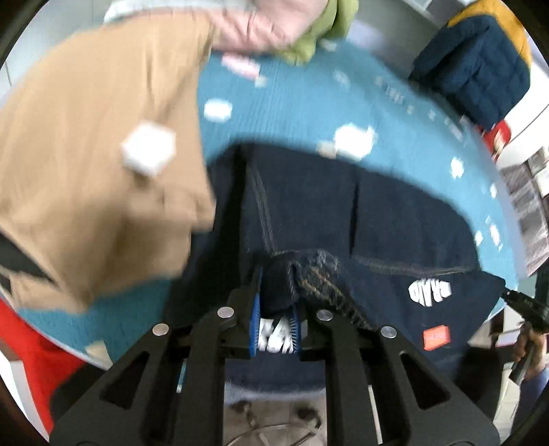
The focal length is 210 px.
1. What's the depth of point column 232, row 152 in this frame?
About 8.5 in.
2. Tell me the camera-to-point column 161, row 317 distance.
About 6.1 in.
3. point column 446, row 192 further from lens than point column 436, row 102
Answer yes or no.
No.
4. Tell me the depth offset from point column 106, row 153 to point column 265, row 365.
About 2.3 in.
